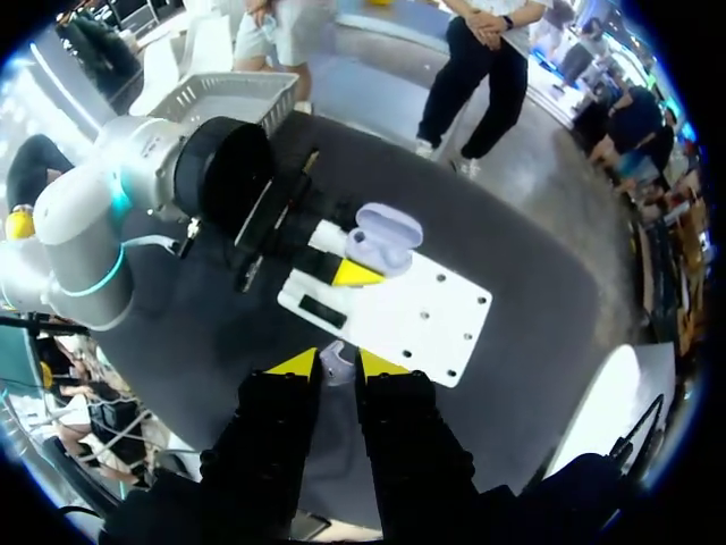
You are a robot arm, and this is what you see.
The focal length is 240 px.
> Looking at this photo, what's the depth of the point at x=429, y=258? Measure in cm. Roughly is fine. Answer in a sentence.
Its depth is about 34 centimeters.
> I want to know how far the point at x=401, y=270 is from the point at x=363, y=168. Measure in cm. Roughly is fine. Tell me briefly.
Roughly 27 centimeters.
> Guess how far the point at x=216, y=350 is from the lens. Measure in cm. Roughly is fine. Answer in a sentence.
The camera is 31 centimeters from the point at x=216, y=350.
